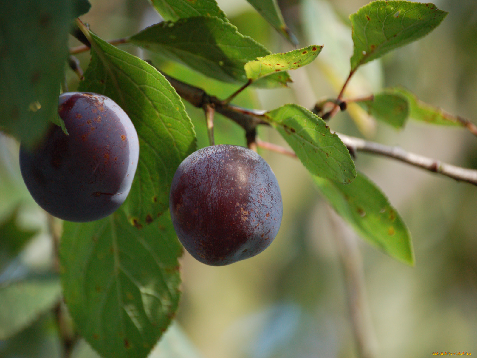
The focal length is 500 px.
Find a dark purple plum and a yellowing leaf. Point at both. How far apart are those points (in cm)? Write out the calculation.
Dark purple plum: pixel (83, 160), depth ≈ 12.7 cm
Yellowing leaf: pixel (281, 62), depth ≈ 13.5 cm
Offset in the image plane ≈ 5.7 cm
Depth offset = 13.5 - 12.7 = 0.8 cm
Straight-line distance = sqrt(offset in the image plane^2 + depth offset^2) = sqrt(5.7^2 + 0.8^2) = 5.8 cm
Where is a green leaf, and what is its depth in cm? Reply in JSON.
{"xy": [148, 123], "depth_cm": 14.2}
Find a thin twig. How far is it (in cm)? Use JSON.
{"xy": [87, 47], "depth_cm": 15.6}
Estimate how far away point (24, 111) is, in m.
0.092
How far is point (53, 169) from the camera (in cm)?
12.6
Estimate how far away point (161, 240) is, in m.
0.175
